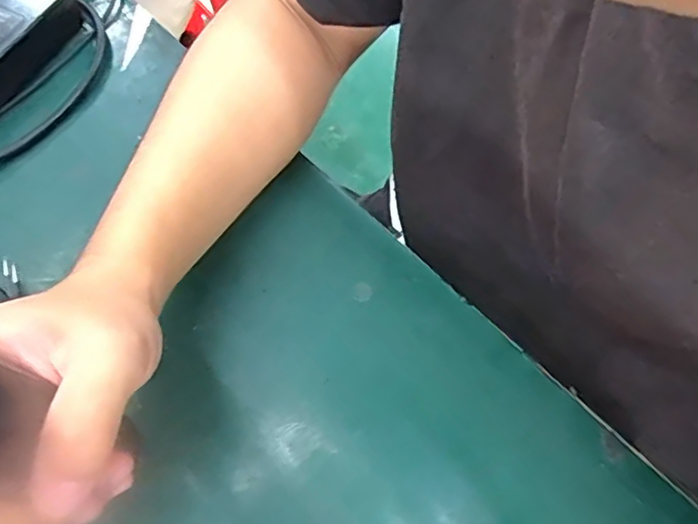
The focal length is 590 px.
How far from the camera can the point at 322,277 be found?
13.95 inches

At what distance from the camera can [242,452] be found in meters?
0.307

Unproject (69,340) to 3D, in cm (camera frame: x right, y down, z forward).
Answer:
(-9.9, 2.8, 20.4)

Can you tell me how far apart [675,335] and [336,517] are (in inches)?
7.04

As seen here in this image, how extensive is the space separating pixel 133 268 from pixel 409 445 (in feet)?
0.545

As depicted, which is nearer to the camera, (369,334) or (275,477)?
(275,477)

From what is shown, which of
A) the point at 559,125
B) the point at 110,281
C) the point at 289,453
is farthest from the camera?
the point at 289,453

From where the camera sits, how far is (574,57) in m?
0.254

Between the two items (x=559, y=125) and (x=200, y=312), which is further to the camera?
(x=200, y=312)

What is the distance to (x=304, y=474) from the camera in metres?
0.303

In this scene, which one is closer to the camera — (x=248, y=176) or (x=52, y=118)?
(x=248, y=176)

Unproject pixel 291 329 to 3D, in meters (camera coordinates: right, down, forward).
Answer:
(-0.034, 0.039, 0.340)

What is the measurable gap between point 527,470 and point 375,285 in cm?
12.7

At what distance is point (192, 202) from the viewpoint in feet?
0.973

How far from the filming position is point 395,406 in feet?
1.049

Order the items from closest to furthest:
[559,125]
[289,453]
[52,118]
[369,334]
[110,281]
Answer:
[110,281] → [559,125] → [289,453] → [369,334] → [52,118]

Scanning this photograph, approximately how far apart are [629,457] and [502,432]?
0.217ft

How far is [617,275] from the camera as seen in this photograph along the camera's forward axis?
279 millimetres

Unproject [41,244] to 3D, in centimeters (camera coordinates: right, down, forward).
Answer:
(-18.9, -1.1, 35.2)

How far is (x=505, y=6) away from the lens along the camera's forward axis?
271 mm

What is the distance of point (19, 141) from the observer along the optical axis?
0.381m

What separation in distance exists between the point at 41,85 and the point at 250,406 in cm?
27.5
